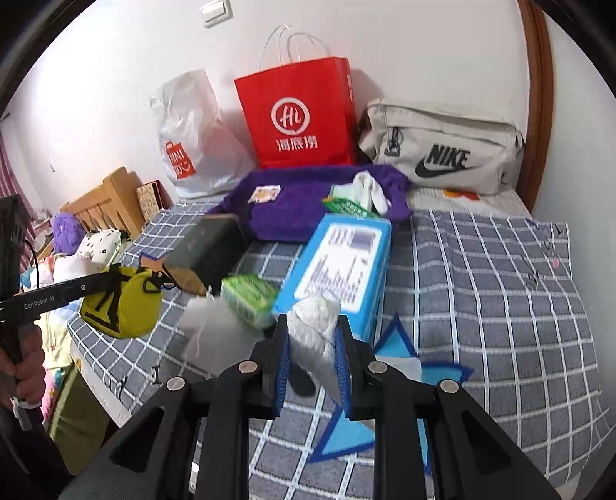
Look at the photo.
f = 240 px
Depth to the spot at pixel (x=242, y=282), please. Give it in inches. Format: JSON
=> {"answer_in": 10.4}
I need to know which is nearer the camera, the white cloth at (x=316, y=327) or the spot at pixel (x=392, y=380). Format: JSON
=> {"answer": "spot at pixel (x=392, y=380)"}
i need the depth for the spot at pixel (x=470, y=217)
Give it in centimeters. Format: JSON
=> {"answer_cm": 34.8}
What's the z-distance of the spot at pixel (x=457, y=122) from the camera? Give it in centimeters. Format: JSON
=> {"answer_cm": 34.0}
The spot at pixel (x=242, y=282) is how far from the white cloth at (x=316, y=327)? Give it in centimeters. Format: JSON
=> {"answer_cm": 17.3}
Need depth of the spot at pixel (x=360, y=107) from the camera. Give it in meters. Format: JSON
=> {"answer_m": 0.474}
